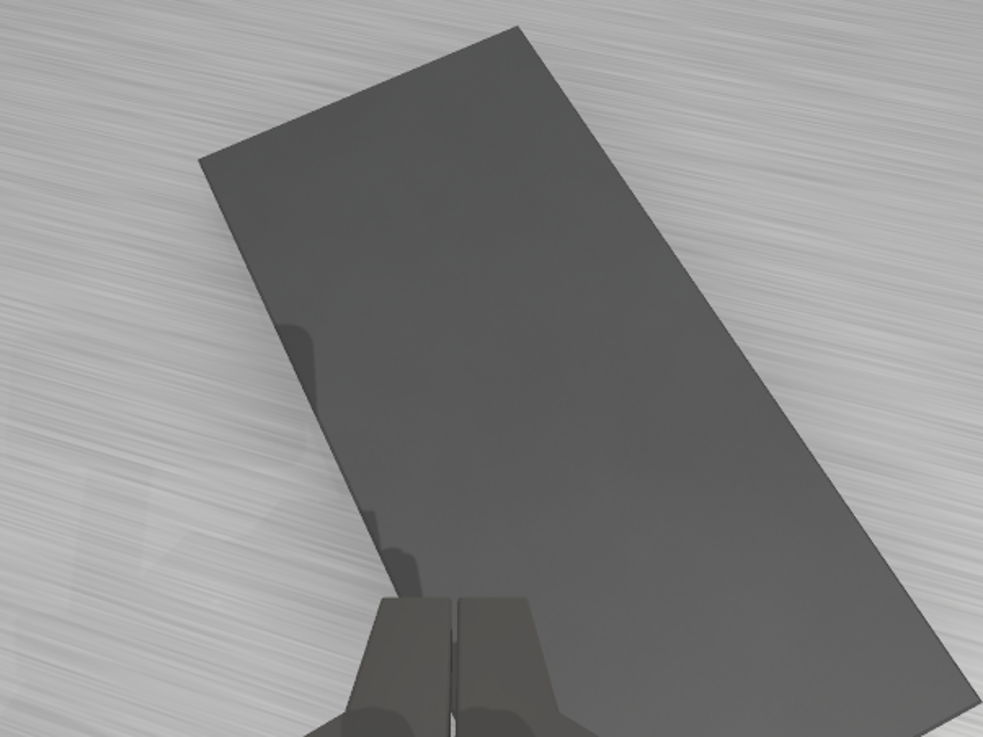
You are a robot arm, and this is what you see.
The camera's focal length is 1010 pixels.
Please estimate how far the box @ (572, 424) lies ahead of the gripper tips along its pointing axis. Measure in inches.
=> 4.3 inches.
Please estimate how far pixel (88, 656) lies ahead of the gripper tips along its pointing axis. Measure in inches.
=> 3.9 inches.
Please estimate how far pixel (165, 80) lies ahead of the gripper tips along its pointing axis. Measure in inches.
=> 8.7 inches.
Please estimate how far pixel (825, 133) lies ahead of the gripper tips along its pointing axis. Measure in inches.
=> 7.6 inches.
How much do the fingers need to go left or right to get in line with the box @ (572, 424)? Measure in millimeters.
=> Right: 26 millimeters.
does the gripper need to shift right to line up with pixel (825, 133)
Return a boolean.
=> True
